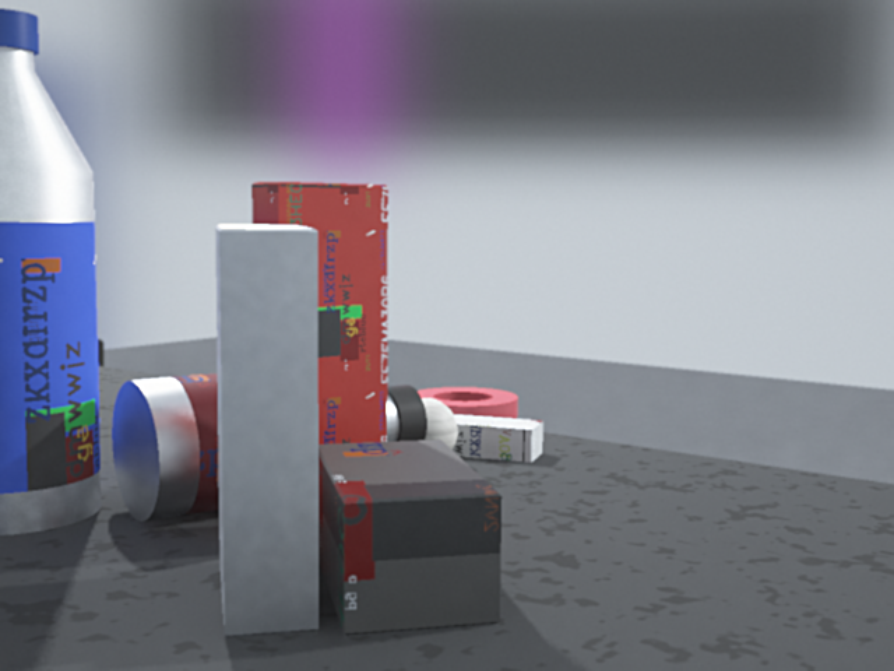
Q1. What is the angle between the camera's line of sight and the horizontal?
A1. 6 degrees

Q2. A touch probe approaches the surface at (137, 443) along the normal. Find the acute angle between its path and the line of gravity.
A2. 90 degrees

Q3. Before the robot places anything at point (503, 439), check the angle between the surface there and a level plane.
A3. 90 degrees

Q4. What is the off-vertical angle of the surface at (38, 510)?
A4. 0 degrees

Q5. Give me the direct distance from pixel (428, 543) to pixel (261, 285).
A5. 3.3 in

